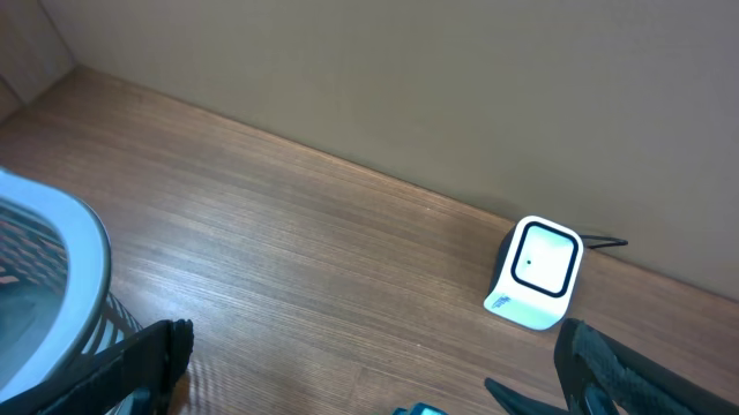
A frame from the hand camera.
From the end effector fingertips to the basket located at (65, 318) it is 17 cm.
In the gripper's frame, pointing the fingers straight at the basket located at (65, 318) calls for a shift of 15 cm to the left and 6 cm down.
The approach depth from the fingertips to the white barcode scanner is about 33 cm.
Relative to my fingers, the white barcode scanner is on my right.
